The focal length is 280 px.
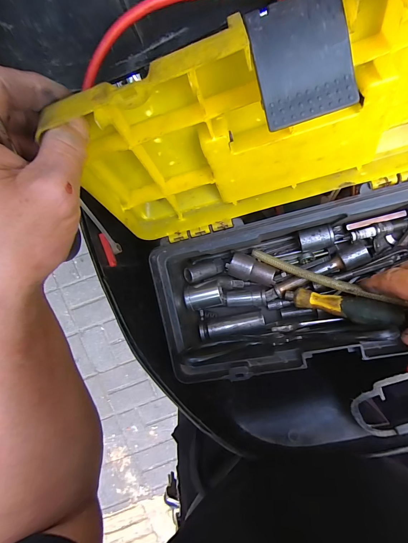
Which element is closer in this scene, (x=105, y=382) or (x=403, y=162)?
(x=403, y=162)

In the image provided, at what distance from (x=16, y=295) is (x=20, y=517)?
154mm

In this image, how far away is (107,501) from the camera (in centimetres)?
119.7

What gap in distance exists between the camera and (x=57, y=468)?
0.202m

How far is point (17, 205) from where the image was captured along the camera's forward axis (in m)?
0.137

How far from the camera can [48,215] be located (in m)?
0.147

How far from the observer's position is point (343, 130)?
0.670 feet

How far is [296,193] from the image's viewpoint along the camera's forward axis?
254 mm

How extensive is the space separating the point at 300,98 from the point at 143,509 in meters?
1.619

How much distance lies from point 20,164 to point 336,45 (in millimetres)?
167

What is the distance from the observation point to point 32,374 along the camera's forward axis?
0.177 meters

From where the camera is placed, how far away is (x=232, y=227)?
0.887 ft

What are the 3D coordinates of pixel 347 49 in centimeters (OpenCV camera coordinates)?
(6.7, -10.5, 13.4)

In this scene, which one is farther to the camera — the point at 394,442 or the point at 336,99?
the point at 394,442

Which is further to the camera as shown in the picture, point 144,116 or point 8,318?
point 144,116

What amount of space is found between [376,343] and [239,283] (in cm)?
15.1

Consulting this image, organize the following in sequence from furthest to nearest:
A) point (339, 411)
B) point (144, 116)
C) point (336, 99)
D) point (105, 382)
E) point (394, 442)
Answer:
point (105, 382) → point (339, 411) → point (394, 442) → point (144, 116) → point (336, 99)

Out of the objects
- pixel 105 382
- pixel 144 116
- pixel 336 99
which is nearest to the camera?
pixel 336 99

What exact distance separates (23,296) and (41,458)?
11.9cm

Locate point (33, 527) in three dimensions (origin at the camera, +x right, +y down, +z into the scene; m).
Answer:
(-0.117, 0.175, 0.194)

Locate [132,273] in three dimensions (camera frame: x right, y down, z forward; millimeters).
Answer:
(-79, 2, 314)

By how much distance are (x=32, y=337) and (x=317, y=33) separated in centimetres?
22.4

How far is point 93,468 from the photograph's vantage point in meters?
0.242
